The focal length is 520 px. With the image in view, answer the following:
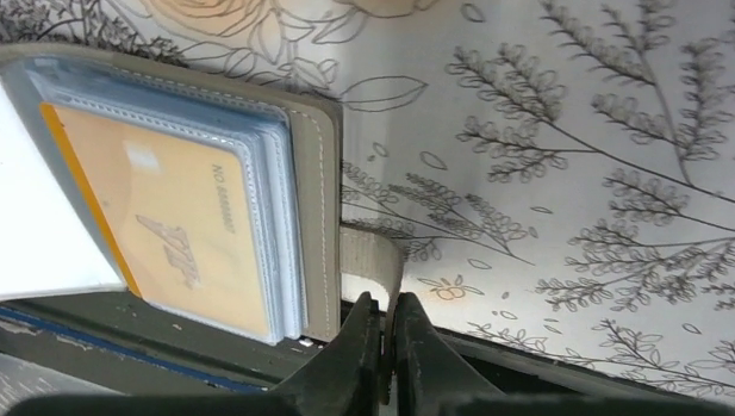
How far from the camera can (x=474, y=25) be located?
3.95 inches

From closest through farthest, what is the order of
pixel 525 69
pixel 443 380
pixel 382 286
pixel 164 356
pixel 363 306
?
1. pixel 443 380
2. pixel 525 69
3. pixel 363 306
4. pixel 382 286
5. pixel 164 356

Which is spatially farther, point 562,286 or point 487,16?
point 562,286

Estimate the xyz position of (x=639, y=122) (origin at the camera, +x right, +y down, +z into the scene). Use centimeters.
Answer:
(5.5, -1.7, 10.2)

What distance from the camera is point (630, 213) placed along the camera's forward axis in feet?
0.385

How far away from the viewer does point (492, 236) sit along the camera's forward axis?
0.136 metres

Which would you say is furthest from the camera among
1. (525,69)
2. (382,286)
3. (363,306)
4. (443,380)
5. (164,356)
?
(164,356)

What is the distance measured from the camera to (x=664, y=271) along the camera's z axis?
12.6 centimetres

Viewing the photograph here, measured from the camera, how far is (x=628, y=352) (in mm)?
151

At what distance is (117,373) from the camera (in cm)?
28.5

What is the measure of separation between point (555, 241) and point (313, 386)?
7.9 centimetres

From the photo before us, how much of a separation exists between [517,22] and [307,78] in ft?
0.158

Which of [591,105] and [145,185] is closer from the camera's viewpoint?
[591,105]

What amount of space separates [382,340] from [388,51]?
61mm

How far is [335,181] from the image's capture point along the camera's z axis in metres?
0.136

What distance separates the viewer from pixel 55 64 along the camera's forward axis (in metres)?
0.132

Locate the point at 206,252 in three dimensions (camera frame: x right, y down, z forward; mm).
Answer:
(-48, 13, 155)

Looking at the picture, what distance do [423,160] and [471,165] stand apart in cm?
1.2

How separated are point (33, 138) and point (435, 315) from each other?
12.6 centimetres

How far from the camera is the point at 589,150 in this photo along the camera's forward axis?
110 millimetres

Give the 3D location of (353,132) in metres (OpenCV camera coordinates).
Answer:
(-0.003, -0.018, 0.127)

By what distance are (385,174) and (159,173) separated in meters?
0.059

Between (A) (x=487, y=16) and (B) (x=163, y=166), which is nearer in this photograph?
(A) (x=487, y=16)
